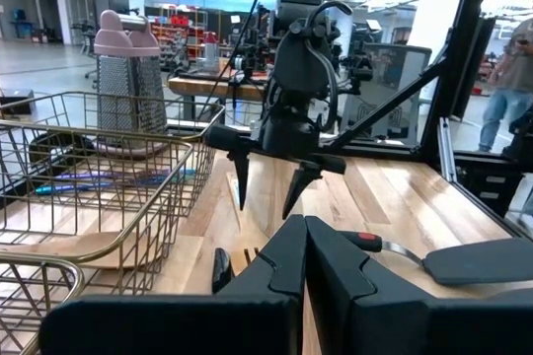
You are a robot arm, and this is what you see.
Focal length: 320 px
For alignment with the handle near [365, 241], how much vertical motion in the tool frame does the gripper need?
Down by 0.149 meters.
Forward distance along the approach axis, fingertips to the handle near [365, 241]?
0.249 meters.
sideways offset the handle near [365, 241] vs gripper
Right by 0.098 meters.
